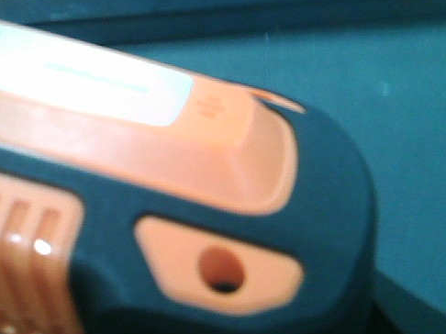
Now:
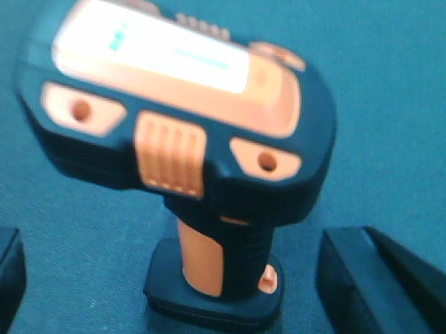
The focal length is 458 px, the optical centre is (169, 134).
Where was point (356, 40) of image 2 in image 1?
[382, 174]
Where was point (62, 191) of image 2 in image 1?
out of view
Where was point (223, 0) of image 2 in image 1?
hidden
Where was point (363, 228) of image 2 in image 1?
on the gripper
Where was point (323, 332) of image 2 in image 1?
out of view
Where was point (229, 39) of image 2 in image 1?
moved
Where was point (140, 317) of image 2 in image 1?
out of view
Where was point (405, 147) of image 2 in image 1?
out of view
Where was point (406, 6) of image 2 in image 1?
[424, 130]
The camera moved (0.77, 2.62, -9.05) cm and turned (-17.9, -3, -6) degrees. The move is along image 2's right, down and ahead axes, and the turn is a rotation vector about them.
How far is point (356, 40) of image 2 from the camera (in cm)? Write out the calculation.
Same point in image 1: (382, 174)
Lens distortion: small
Corrected for the turn = (382, 174) rotated by (17.9, 3, 6) degrees = (417, 53)
Disparity in x = 417 - 356 = 61 px
Pixels from centre = 417 - 169 = 248 px
Depth = (focal length × move right - pixels from centre × move ahead) / disparity = (458 × 0.77 - 248 × (-9.05)) / 61 = (352.66 - (-2244.4)) / 61 = 2597.06 / 61 = 42.6 cm
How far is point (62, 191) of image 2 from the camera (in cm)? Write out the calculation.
Same point in image 1: out of view, so can't triangulate
Depth by eye ≈ 33.5 cm
